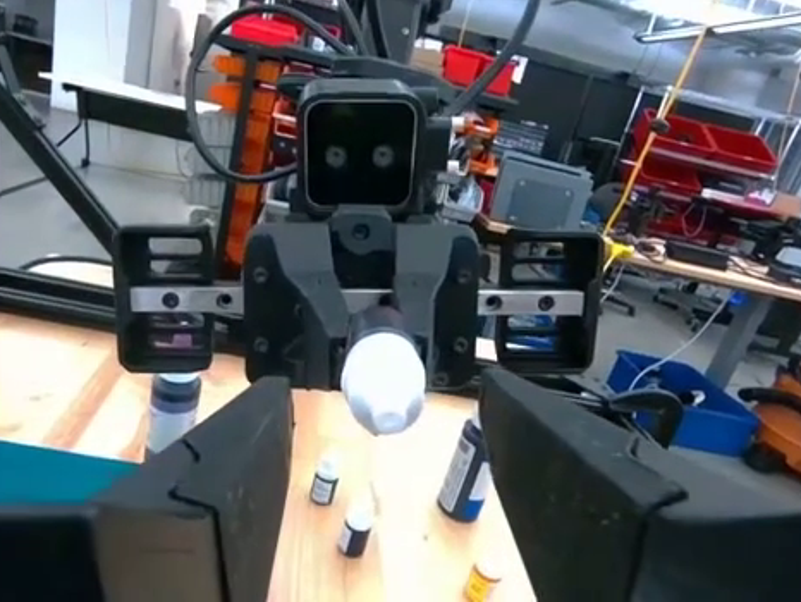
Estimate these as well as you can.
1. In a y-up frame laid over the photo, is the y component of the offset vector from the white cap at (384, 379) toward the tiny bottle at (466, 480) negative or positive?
Negative
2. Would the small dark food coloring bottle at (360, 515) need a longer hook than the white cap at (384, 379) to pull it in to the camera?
Yes
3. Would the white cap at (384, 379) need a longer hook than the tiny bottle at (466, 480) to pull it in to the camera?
No
